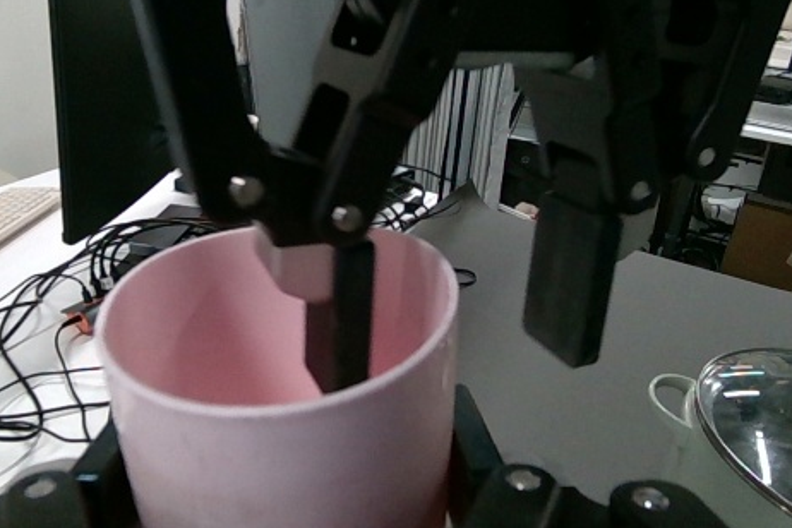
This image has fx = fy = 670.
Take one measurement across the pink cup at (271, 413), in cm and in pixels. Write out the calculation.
True size ~ 5.5 cm
Opposite edges: (114, 413), (451, 413)
Size in the image = 451 - 114 = 337 px
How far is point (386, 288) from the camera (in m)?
0.138
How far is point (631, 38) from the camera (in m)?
0.130
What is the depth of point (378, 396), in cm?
9.4
